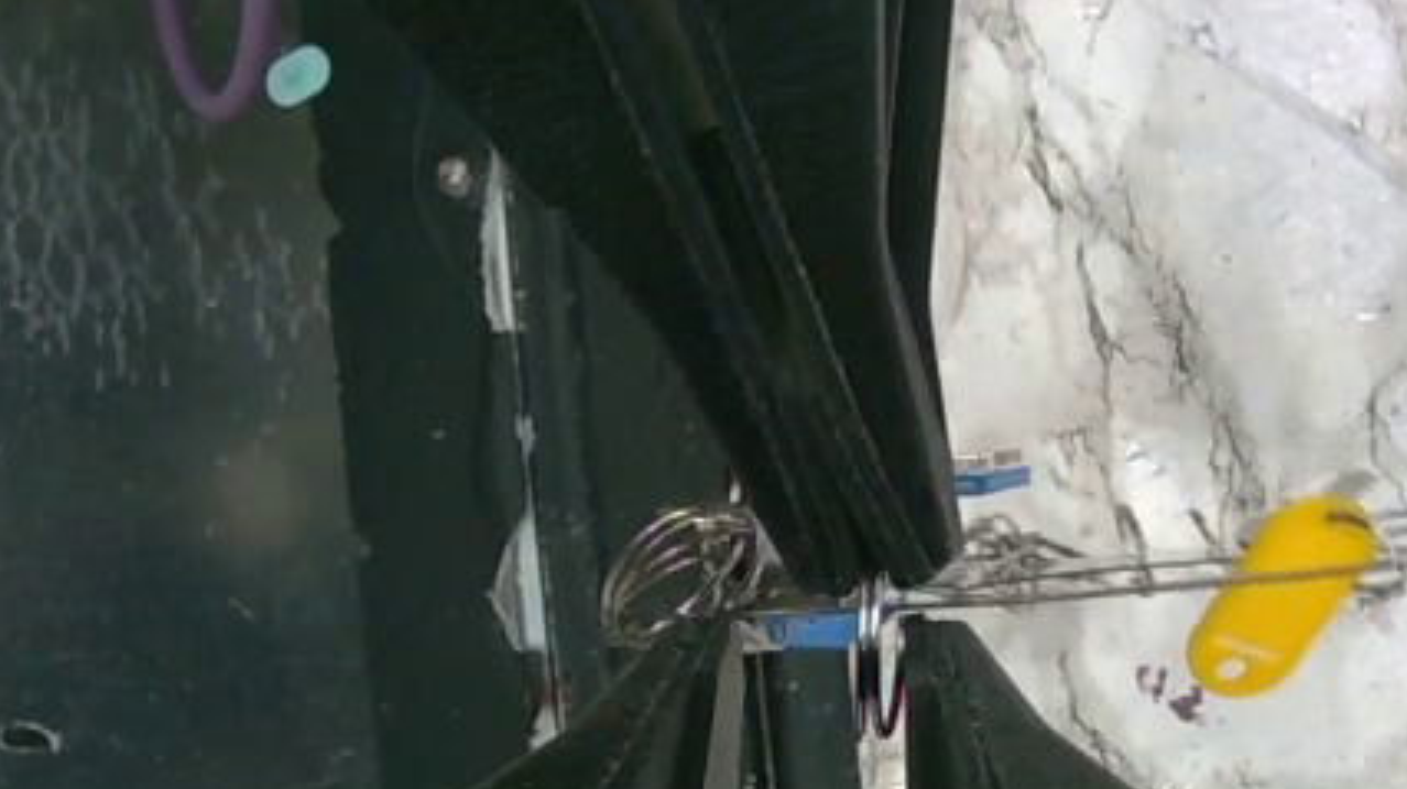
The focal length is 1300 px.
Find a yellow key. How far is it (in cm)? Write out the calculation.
Position in the image: (1253, 632)
Edge pixels: (1208, 689), (1352, 500)
Size in pixels = √((1352 − 1208)² + (689 − 500)²) = 238 px
Real size ≈ 6.3 cm
Distance = focal length × real size / size in pixels = 1300 × 6.3 / 238 = 34.4 cm
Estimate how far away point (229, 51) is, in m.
0.409
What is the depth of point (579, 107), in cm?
9.6
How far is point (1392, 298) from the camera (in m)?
0.335
